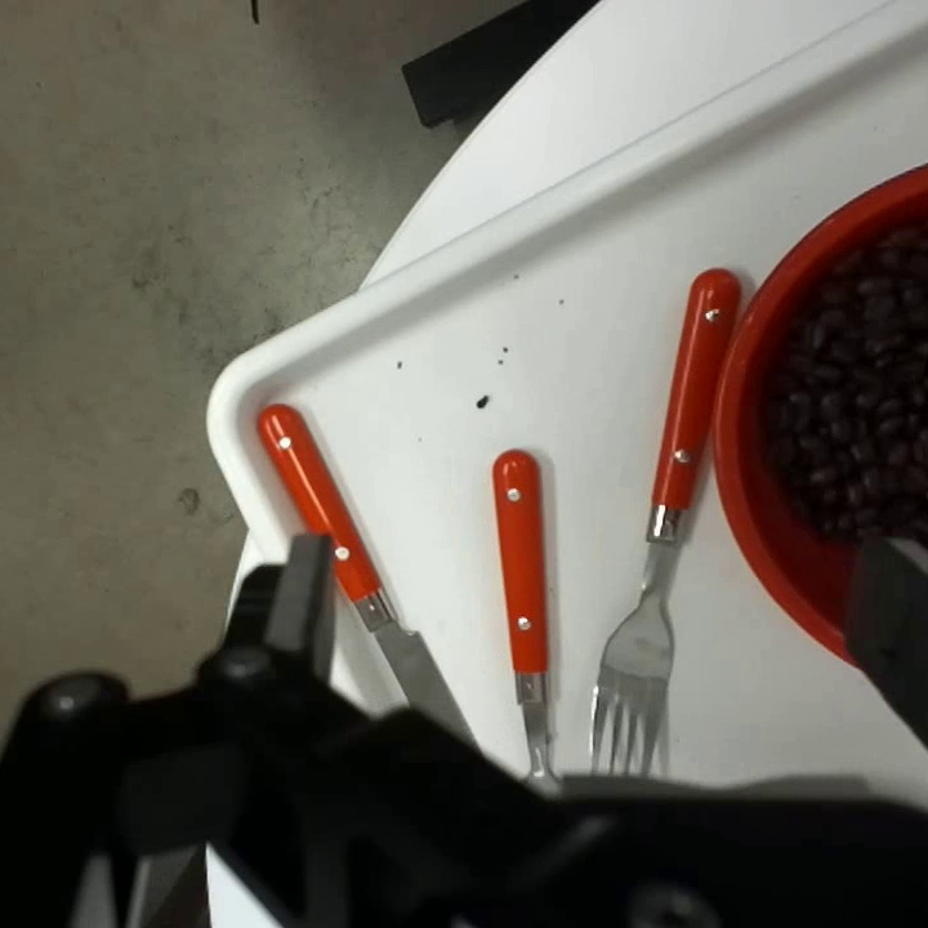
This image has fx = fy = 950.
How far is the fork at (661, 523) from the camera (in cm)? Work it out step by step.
Real size: about 19.4 cm
Edges: (618, 772), (705, 271)
Apparent size = sqrt((705 - 618)^2 + (772 - 271)^2) = 508 px
Distance from the camera = focal length * real size / apparent size = 950 * 19.4 / 508 = 36.3 cm
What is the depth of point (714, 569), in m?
0.350
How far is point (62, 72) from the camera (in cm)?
121.9
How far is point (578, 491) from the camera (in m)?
0.363
